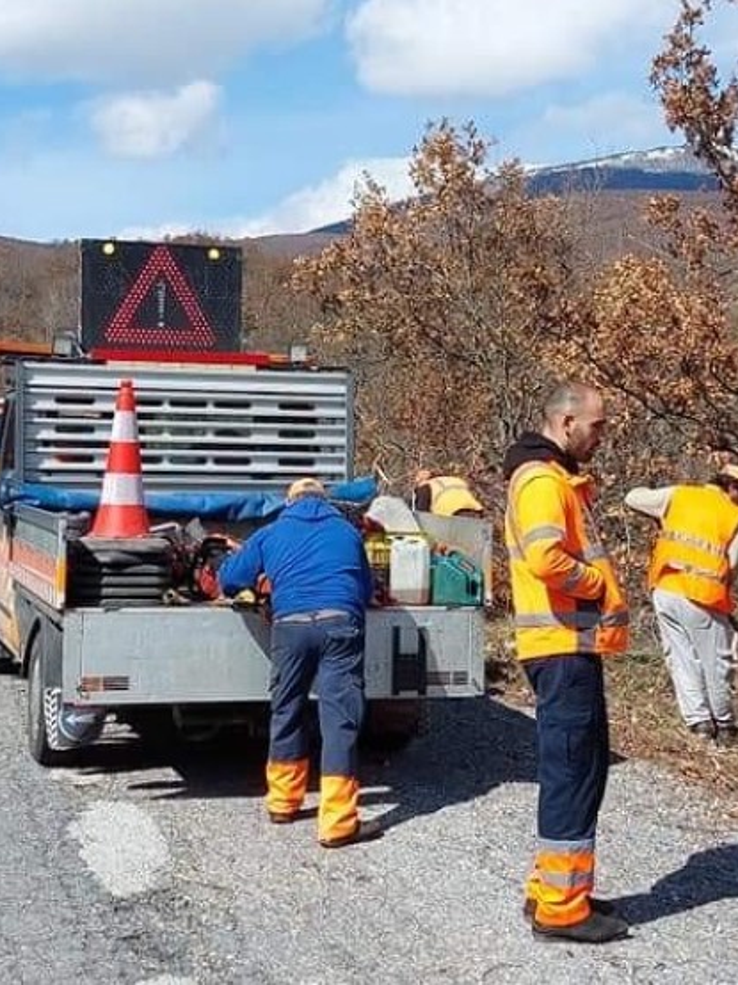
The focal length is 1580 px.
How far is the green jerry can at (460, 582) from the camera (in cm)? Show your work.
Edges: (457, 551), (457, 607)
Actual size: about 27.1 cm
Size in pixels = 607 - 551 = 56 px
Depth = focal length * actual size / size in pixels = 1580 * 27.1 / 56 = 764.6 cm
